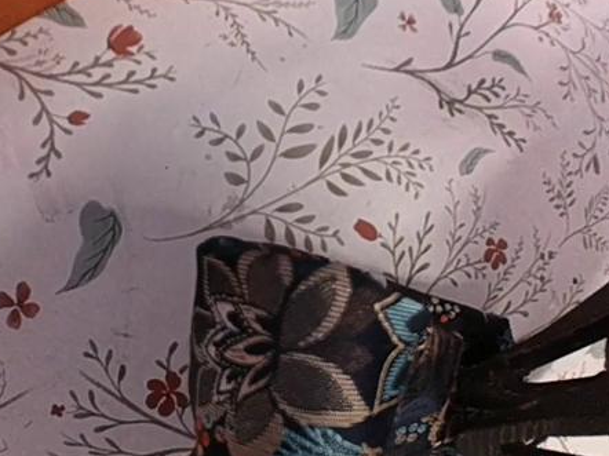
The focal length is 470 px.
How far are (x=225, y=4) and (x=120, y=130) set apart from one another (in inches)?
2.36

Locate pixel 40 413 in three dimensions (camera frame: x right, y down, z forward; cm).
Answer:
(-7.4, 5.3, 11.1)

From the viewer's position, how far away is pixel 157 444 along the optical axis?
12.3 cm

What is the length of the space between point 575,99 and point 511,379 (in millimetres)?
168

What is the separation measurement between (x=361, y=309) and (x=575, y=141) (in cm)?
21.3

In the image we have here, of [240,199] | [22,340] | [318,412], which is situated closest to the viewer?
[318,412]

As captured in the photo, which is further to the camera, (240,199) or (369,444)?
(240,199)

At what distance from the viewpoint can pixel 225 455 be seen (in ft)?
0.202

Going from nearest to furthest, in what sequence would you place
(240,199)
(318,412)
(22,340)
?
(318,412) → (22,340) → (240,199)

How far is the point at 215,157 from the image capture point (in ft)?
0.467

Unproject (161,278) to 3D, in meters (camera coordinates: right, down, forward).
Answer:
(-0.041, 0.015, 0.131)

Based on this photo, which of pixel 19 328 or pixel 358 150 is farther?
pixel 358 150

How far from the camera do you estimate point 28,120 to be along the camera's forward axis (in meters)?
0.121

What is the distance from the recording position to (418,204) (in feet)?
0.555

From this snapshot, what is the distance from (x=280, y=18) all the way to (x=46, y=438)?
0.158 metres

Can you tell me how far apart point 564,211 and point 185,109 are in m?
0.178

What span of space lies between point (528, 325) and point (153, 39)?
0.185 meters

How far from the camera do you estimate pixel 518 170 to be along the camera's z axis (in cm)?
19.5

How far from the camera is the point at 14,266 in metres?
0.114

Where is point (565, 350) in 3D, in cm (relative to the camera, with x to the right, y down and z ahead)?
(8.8, 4.1, 13.9)

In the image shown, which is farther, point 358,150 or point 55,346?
point 358,150

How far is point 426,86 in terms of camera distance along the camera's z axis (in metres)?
0.181

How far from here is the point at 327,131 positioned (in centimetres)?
15.9
